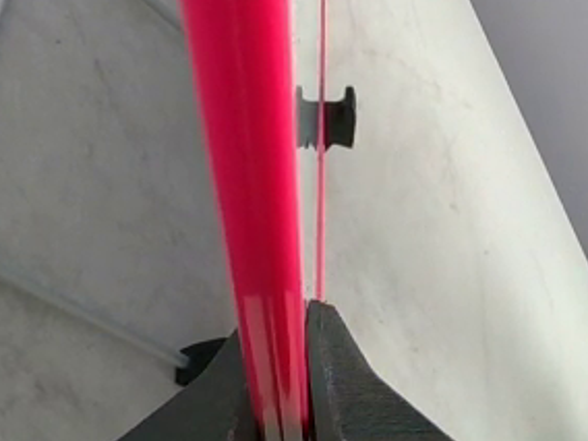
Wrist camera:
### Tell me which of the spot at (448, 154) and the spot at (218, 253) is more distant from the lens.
The farther one is the spot at (448, 154).

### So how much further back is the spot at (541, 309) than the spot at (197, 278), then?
Just about 307 mm.

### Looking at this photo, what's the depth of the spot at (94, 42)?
Its depth is about 308 mm.

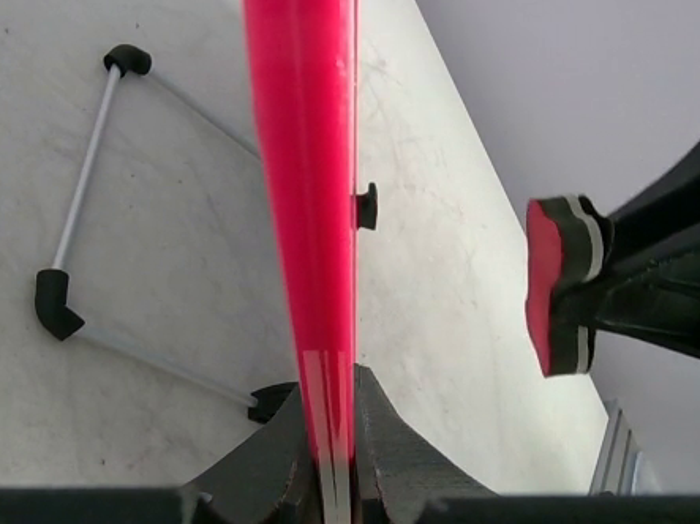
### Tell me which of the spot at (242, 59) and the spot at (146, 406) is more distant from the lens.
The farther one is the spot at (242, 59).

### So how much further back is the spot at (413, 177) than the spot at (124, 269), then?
Just about 292 mm.

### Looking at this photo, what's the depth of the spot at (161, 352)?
Its depth is about 251 mm.

